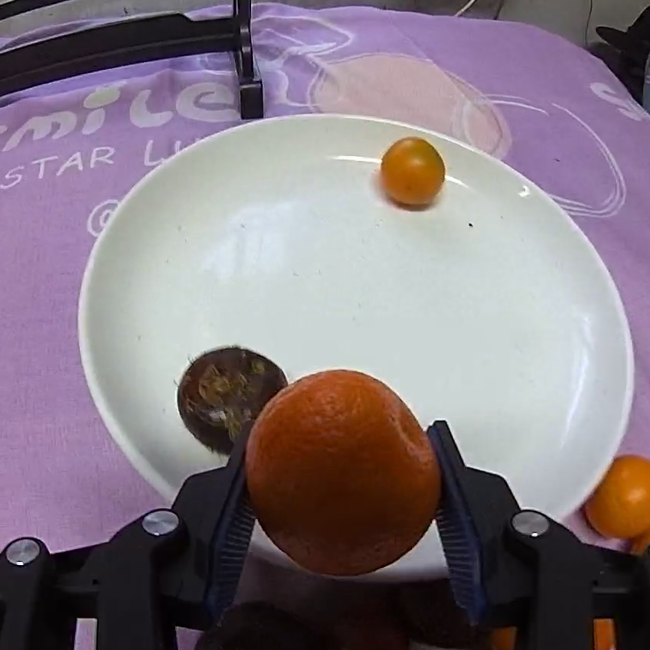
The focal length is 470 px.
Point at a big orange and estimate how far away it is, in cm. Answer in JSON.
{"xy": [340, 465], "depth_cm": 8.4}
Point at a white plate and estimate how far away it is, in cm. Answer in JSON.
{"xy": [267, 241], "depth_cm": 24.2}
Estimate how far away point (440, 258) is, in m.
0.252
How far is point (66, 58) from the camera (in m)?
0.295
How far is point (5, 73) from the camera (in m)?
0.280
